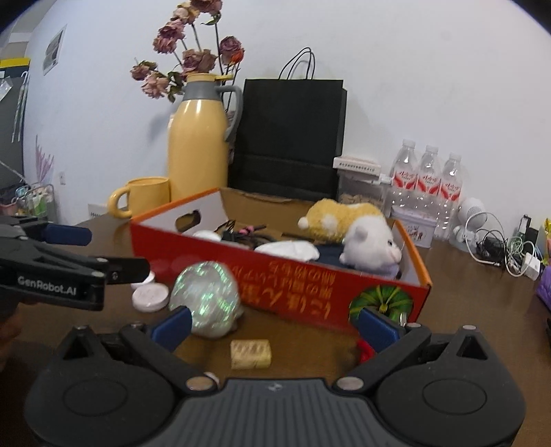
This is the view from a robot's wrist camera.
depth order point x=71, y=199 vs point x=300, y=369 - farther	Point x=71, y=199
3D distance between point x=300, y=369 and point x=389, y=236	16.5cm
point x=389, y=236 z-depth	25.6cm
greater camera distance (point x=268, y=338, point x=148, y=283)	Point x=148, y=283
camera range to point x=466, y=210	48.8cm
